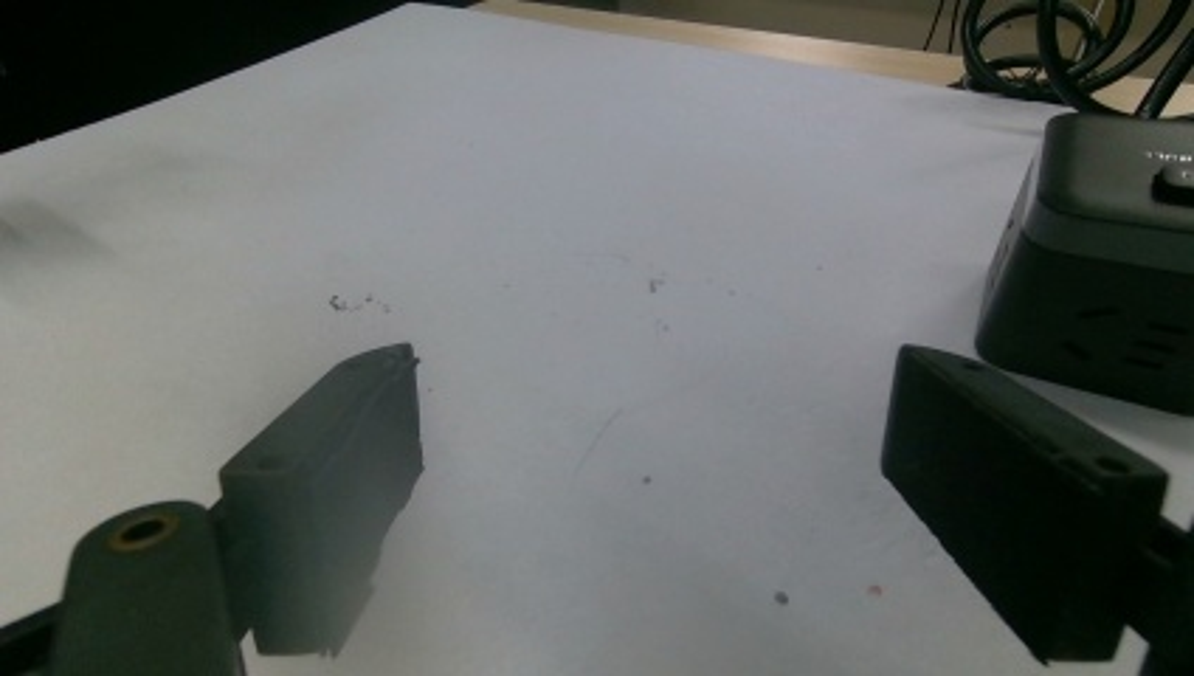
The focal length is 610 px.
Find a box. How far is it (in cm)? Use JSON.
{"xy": [1113, 283], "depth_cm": 15.3}
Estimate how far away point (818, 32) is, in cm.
139.1
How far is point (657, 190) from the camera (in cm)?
28.7
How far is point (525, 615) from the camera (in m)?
0.149
